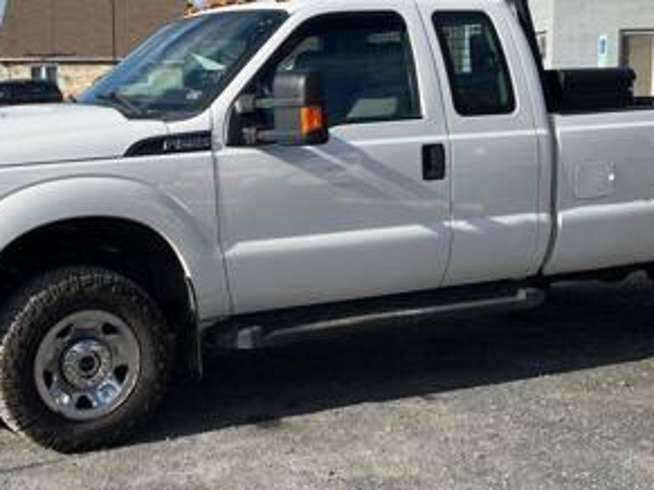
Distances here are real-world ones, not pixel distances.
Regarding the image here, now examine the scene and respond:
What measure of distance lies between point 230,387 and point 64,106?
1.82 meters

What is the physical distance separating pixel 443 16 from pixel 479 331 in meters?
2.47

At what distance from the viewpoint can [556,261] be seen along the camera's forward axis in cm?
628

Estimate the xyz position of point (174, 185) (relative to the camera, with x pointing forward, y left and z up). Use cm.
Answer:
(501, 70, 27)

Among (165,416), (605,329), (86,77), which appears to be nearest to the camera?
(165,416)

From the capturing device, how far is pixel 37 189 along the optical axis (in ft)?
15.4

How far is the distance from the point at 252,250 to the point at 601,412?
78.8 inches

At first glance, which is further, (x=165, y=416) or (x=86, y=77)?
(x=86, y=77)

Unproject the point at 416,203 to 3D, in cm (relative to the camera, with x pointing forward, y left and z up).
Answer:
(567, -45, 21)

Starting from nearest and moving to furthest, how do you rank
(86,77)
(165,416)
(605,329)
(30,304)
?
(30,304) → (165,416) → (605,329) → (86,77)

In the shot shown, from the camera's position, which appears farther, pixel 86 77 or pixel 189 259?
pixel 86 77

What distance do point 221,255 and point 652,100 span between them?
3.49m

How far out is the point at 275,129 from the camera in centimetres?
514

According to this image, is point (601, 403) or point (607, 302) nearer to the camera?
point (601, 403)

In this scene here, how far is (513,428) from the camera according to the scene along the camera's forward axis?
5.55 m

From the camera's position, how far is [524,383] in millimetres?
6345

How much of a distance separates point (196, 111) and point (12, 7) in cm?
6801

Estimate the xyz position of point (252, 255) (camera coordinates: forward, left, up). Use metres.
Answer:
(5.23, 0.35, -0.05)

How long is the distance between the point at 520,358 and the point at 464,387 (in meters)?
0.78

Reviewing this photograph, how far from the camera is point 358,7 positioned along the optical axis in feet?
18.6

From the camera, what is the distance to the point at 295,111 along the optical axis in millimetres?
5001

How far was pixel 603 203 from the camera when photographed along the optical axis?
6392mm

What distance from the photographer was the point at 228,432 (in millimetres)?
5408
